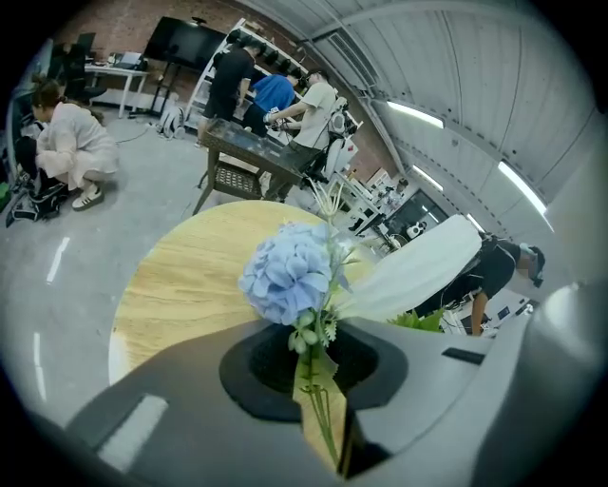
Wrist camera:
### Between the spot near (239, 145) and the spot at (360, 228), which is at greater depth?
spot at (360, 228)

### Estimate the camera's range to the spot near (418, 271). [m]
0.14

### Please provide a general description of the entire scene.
The photo is a wide, fisheye view of a workshop-like indoor space with a brick wall, a pale ceiling and bright strip lights. A light blue flower with green stems is in the foreground, in front of a round table. Several people are occupied around the room, including a group standing near a dark table and one person crouching on the left.

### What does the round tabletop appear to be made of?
The round tabletop appears to be made of wood or a material with a wood-grain finish.

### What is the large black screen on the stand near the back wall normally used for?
It is normally used for displaying images, video or other information.

